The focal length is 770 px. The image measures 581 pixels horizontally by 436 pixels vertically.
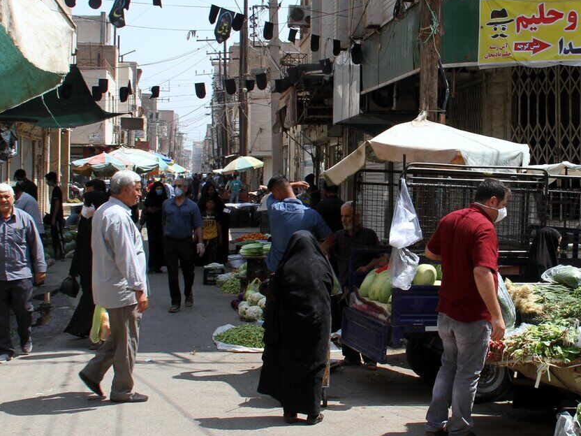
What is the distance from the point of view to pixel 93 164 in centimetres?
2038

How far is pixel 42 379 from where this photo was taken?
23.7ft

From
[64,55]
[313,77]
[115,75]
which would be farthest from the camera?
[115,75]

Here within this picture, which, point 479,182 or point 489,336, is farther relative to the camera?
point 479,182

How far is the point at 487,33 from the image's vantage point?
11645 mm

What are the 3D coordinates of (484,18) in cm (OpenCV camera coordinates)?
(286, -295, 1166)

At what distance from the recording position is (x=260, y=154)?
53960 millimetres

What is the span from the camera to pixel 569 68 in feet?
40.8

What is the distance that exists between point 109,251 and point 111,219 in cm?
27

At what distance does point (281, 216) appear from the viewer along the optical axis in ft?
25.2

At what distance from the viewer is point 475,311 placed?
5.40 metres

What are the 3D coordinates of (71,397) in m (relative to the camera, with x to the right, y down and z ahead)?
(-1.90, 1.56, 6.61)

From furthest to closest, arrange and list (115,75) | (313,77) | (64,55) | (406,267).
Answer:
(115,75) > (313,77) > (406,267) > (64,55)

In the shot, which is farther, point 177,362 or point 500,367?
point 177,362

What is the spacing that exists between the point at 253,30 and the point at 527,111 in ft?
71.8

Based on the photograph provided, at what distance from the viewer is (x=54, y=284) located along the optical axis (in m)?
13.5

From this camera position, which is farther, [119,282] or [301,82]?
[301,82]

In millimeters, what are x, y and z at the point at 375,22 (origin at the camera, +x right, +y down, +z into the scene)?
(1954, -4536, 18033)

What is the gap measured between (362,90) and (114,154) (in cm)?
790

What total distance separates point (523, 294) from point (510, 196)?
83.3 inches

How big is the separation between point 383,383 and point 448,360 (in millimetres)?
2238

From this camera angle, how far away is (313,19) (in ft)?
80.4

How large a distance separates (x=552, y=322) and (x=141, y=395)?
3.39 meters
